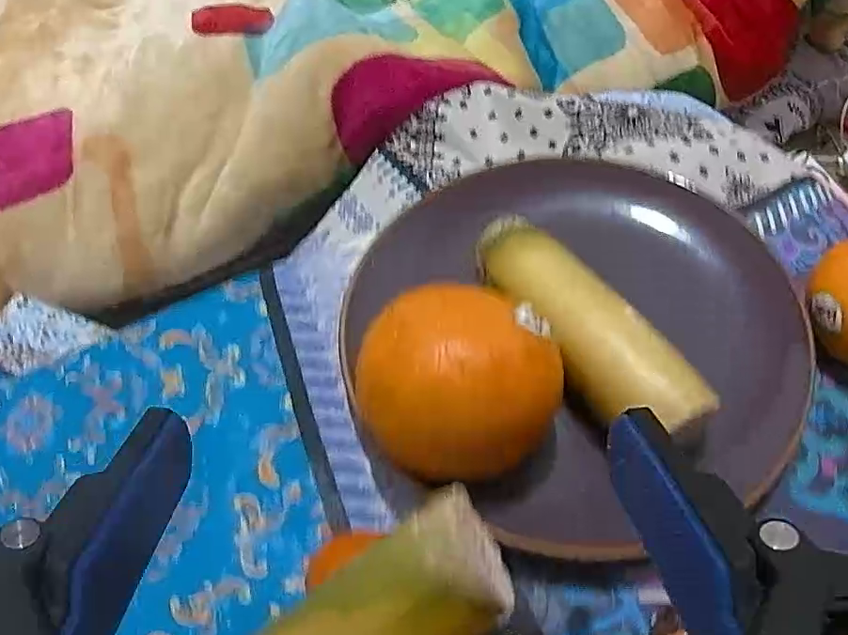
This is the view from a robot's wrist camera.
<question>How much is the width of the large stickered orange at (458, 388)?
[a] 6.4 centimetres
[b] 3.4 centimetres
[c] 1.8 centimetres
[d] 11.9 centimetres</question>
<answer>a</answer>
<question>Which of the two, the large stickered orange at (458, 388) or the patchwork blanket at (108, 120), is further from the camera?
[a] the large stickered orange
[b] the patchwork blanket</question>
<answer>b</answer>
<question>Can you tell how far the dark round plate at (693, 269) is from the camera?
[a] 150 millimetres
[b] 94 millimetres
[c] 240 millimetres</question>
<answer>c</answer>
